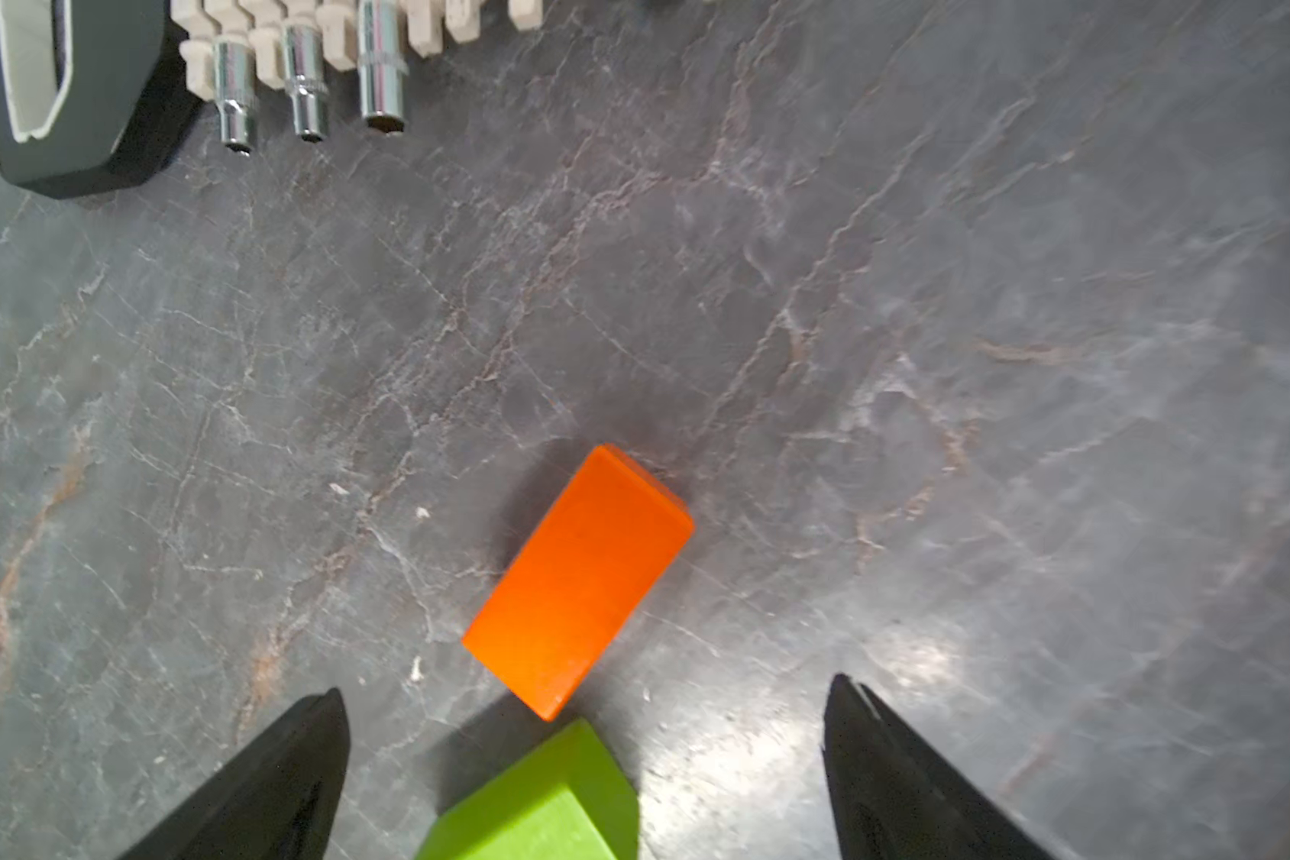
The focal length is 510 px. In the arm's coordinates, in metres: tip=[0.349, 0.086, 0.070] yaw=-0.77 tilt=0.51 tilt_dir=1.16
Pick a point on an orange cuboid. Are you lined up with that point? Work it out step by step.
Orange cuboid: pixel (577, 580)
Spot straight below the gripper: (627, 627)
Gap right in the image ≈ -0.010 m
Gap up in the image ≈ 0.020 m
Image right, in the arm's axes = (cos(yaw), sin(yaw)) = (cos(-0.77), sin(-0.77)) = (0.718, -0.696)
Image up, in the arm's axes = (-sin(yaw), cos(yaw)) = (0.696, 0.718)
Move = gap right · image right + gap up · image up = -0.010 · (0.718, -0.696) + 0.020 · (0.696, 0.718) = (0.007, 0.021) m
New position = tip + move = (0.349, 0.086) + (0.007, 0.021) = (0.356, 0.107) m
Distance to move = √(0.007² + 0.021²) = 0.022 m
Lined up (within 0.02 m)? 0.022 ≥ 0.02, so no
